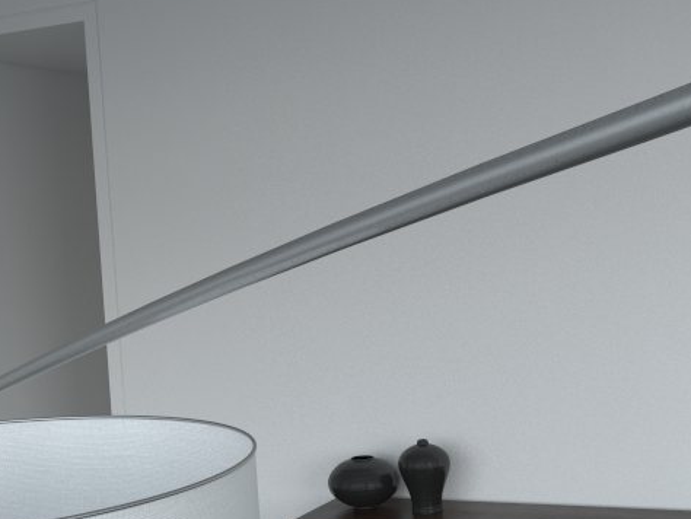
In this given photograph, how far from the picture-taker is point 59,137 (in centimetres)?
636

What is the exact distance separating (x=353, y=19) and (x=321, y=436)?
1.50 m

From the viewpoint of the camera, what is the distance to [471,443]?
4.44 m

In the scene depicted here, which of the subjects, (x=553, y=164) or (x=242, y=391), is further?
(x=242, y=391)

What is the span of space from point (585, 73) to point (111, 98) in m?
1.87

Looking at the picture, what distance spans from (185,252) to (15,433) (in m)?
3.78

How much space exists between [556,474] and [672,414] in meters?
0.44

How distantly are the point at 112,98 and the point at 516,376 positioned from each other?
190 cm

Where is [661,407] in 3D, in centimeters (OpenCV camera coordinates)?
(100, 47, 414)

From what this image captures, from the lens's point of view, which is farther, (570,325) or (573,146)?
(570,325)

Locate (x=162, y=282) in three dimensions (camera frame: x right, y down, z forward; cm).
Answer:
(-70, 9, 495)

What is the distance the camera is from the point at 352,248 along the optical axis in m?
4.59

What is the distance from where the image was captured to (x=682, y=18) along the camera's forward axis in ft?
13.2

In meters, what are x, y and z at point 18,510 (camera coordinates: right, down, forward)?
(-0.29, 0.22, 1.13)

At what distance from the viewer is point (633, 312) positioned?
416 centimetres

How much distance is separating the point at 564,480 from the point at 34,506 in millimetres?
3363

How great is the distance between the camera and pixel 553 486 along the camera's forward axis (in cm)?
432

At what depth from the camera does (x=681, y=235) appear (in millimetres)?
4081

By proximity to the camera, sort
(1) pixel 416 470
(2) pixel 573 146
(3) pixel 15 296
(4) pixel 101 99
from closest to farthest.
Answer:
(2) pixel 573 146
(1) pixel 416 470
(4) pixel 101 99
(3) pixel 15 296

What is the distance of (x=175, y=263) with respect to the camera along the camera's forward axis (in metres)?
4.91

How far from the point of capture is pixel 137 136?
496 cm

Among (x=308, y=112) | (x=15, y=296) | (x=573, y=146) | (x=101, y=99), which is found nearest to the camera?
(x=573, y=146)
